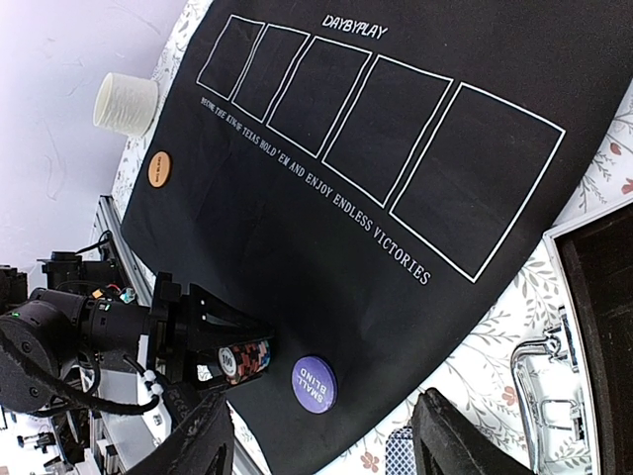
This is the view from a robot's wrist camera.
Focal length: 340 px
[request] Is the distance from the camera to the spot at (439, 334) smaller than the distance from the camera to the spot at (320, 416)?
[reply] yep
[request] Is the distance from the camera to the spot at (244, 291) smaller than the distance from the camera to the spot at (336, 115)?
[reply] nope
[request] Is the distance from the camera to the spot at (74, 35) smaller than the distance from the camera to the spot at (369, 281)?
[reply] nope
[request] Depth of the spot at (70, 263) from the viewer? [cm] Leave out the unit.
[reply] 43.9
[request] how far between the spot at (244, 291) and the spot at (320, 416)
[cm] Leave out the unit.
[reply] 13.1
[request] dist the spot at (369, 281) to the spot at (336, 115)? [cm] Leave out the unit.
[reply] 12.7
